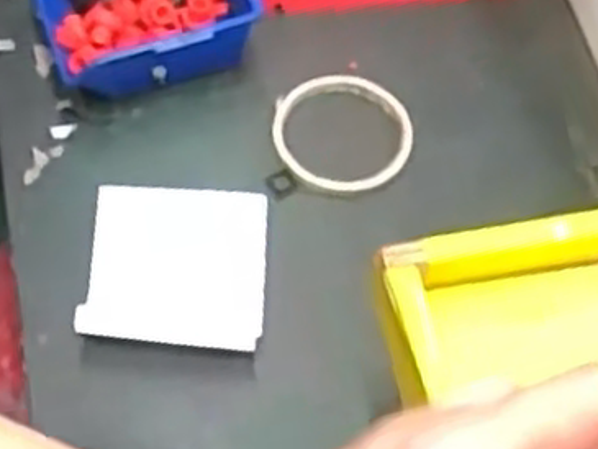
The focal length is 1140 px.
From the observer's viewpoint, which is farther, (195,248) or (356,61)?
(356,61)

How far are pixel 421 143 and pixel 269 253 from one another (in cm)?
12.3

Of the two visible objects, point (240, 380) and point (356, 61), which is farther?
point (356, 61)

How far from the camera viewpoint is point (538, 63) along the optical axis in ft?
2.447

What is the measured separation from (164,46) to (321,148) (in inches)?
4.68

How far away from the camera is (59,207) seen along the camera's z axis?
695 mm

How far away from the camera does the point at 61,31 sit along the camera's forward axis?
28.18 inches

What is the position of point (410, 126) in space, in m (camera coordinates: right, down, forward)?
(0.069, -0.061, 0.726)

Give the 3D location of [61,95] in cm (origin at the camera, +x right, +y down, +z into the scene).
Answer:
(-15.6, -8.4, 73.8)

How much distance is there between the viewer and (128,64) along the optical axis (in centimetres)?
68.8

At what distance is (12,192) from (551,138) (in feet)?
1.120

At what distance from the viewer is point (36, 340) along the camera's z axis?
667 millimetres

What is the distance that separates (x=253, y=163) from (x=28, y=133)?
147mm

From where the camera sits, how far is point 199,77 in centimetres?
74.8

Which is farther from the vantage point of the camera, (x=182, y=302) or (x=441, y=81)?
(x=441, y=81)

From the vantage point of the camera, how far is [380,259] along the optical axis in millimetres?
540

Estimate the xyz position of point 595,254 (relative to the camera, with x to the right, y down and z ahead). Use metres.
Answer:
(0.140, 0.014, 0.561)

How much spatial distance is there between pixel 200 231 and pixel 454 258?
0.187 m

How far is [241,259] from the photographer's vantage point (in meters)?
0.677

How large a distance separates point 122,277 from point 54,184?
0.092 meters

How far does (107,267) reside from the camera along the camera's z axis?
0.660 metres
